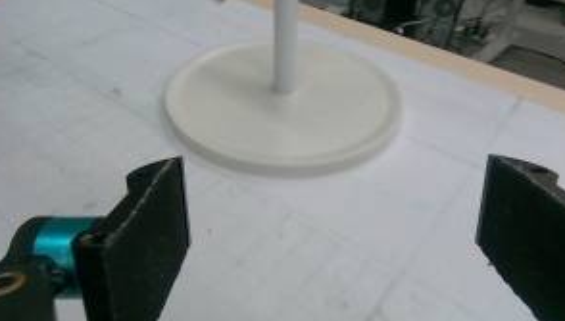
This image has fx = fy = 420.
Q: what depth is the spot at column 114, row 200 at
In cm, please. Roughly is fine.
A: Roughly 28 cm.
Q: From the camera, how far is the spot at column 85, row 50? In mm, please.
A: Maybe 443 mm.
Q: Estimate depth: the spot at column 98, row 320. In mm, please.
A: It's about 67 mm away.
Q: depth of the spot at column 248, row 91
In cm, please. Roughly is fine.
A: Roughly 37 cm from the viewpoint.
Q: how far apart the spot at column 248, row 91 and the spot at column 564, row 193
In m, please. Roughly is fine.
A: 0.31 m
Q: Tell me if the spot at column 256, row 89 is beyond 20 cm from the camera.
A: Yes.
